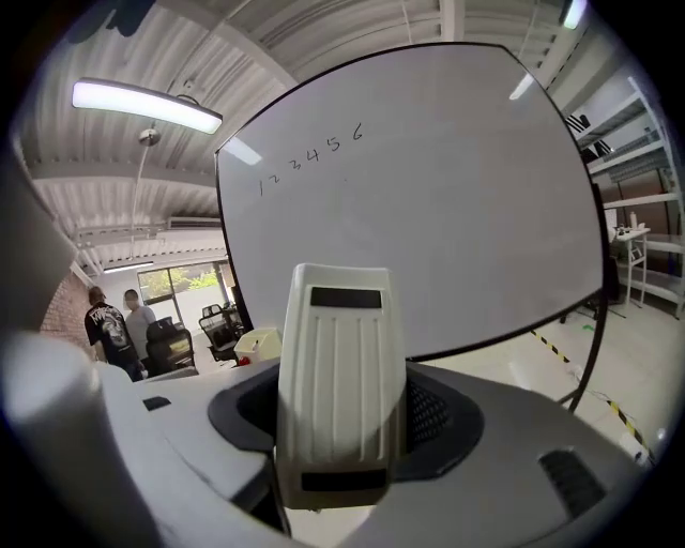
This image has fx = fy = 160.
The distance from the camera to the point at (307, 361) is 3 inches.
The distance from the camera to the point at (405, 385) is 3 inches.
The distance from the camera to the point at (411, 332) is 13 inches.
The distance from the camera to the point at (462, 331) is 12 inches.
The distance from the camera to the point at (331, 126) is 13 inches.
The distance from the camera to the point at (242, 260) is 18 inches.
